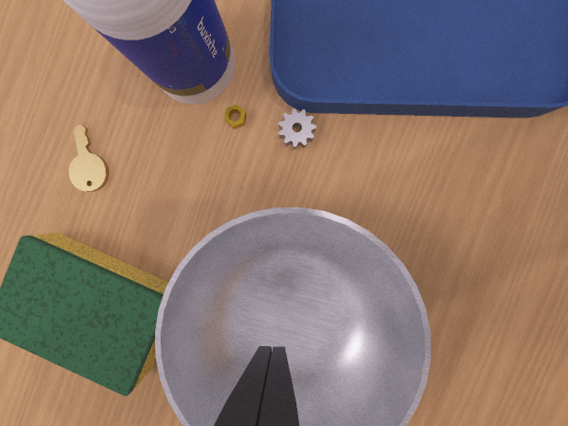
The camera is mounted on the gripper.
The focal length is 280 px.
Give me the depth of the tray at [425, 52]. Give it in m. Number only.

0.184

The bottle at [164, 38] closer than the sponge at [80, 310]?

yep

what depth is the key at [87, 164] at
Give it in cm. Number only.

19.3

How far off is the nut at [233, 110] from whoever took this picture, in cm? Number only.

18.8

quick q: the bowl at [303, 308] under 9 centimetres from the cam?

nope

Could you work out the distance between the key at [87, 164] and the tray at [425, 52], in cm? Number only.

23.9

